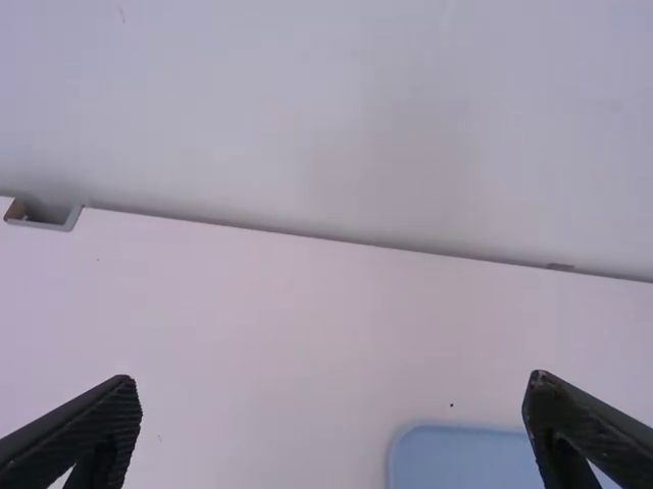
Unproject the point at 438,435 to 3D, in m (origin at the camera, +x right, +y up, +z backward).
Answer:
(0.095, -0.160, -0.342)

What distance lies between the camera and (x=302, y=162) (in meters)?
0.367

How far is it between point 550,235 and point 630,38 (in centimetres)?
22.5

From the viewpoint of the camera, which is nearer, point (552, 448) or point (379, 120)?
point (552, 448)

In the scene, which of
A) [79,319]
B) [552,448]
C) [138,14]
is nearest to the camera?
[552,448]

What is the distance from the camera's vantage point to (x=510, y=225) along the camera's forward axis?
0.426 m

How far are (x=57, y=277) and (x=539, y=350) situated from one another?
1.556ft

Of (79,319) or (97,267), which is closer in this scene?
(79,319)

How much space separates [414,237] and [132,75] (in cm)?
31.4

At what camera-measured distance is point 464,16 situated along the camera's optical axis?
249mm

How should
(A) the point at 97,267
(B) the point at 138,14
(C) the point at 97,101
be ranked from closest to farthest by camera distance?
1. (B) the point at 138,14
2. (C) the point at 97,101
3. (A) the point at 97,267

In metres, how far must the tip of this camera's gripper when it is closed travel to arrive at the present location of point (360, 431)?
0.273

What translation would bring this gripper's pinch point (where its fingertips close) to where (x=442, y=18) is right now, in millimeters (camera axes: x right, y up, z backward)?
(72, 181, -157)

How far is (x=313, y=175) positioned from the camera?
0.380 metres

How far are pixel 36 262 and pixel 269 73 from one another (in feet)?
0.919

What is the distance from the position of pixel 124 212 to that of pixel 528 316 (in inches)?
17.92

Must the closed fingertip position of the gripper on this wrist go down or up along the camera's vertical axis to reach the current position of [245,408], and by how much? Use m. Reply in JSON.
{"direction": "down", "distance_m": 0.098}

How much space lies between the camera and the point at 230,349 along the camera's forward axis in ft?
1.170

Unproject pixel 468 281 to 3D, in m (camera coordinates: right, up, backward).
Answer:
(0.155, -0.036, -0.439)

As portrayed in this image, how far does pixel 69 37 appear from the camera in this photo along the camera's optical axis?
277 mm

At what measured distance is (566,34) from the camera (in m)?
0.256

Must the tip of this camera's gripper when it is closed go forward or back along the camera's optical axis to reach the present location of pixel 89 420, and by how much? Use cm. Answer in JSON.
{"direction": "back", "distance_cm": 1.9}

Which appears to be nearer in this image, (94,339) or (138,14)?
(138,14)

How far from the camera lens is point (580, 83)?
11.19 inches

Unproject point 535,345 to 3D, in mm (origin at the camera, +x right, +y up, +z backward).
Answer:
(214, -100, -410)

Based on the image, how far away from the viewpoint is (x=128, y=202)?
42.8cm

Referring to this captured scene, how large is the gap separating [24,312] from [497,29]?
43.1cm
